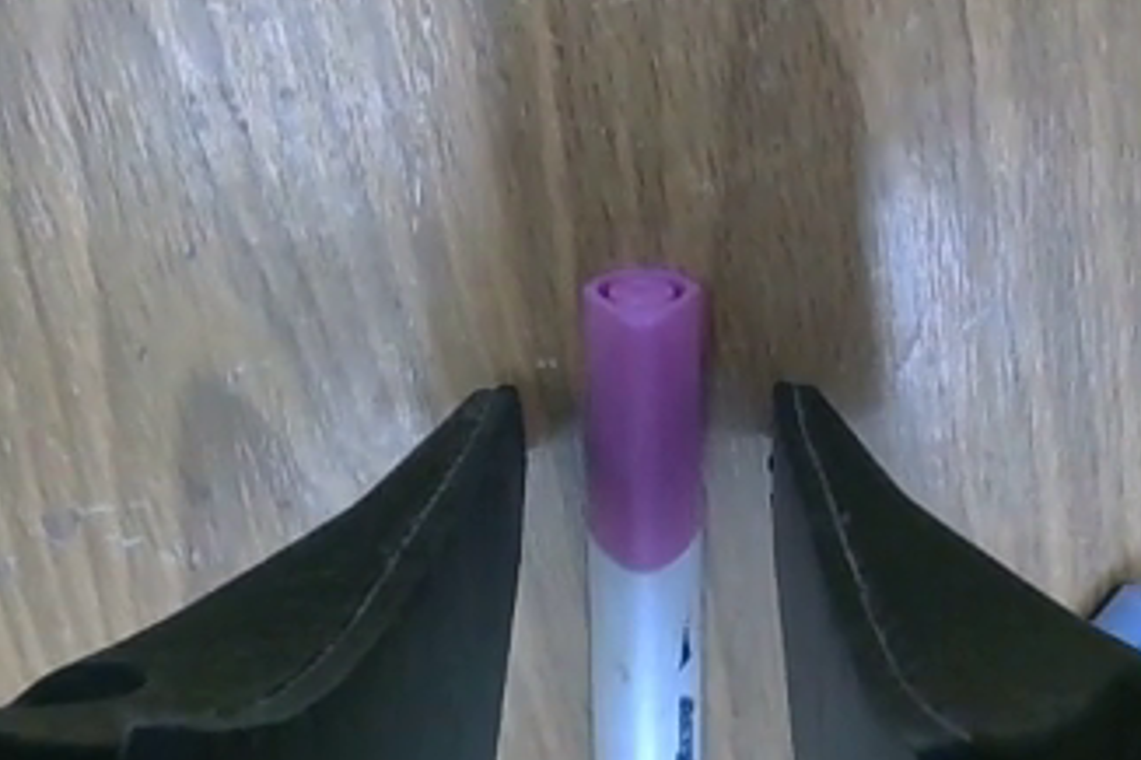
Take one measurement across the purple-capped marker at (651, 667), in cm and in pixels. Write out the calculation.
Physical size ≈ 1.2 cm
Endpoints: (593, 667), (701, 667)
Size in pixels = 701 - 593 = 108 px
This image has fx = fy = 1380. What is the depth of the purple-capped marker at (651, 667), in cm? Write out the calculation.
Depth = focal length × physical size / size in pixels = 1380 × 1.2 / 108 = 15.3 cm
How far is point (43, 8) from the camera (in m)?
0.13
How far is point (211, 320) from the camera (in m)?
0.15
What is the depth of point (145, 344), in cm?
14.8
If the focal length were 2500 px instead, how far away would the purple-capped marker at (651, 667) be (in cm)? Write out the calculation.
Depth = focal length × physical size / size in pixels = 2500 × 1.2 / 108 = 27.8 cm
